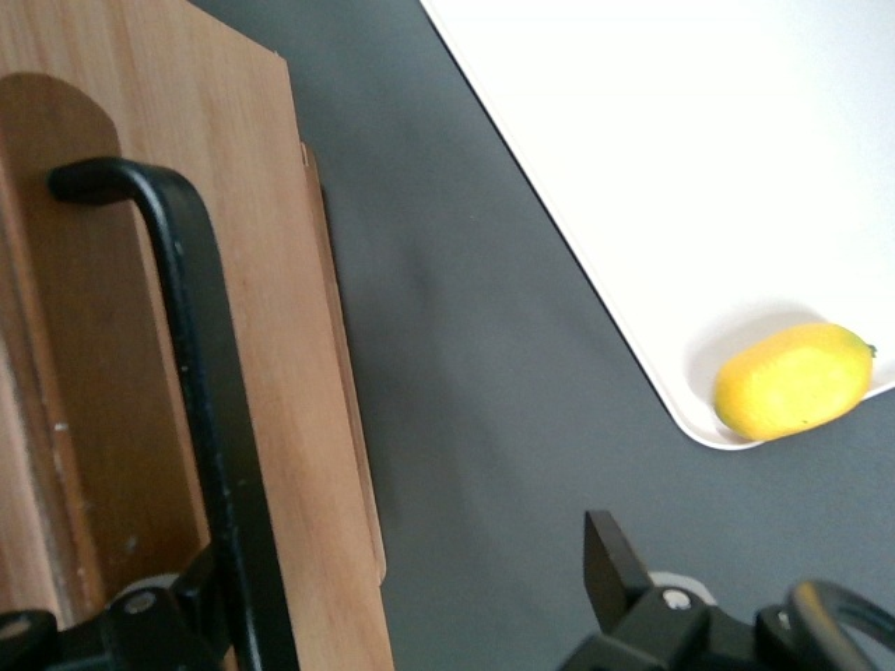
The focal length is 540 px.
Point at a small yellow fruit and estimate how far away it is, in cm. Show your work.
Location: (797, 380)
Endpoints: (774, 336), (815, 425)
Apparent size = sqrt((815 - 774)^2 + (425 - 336)^2) = 98 px
Real size ≈ 5.1 cm
Distance from the camera = focal length * real size / apparent size = 540 * 5.1 / 98 = 28.1 cm
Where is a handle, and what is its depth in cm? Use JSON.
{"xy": [172, 208], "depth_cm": 11.1}
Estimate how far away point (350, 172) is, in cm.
39.3
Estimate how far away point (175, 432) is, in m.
0.14
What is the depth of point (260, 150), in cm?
20.7
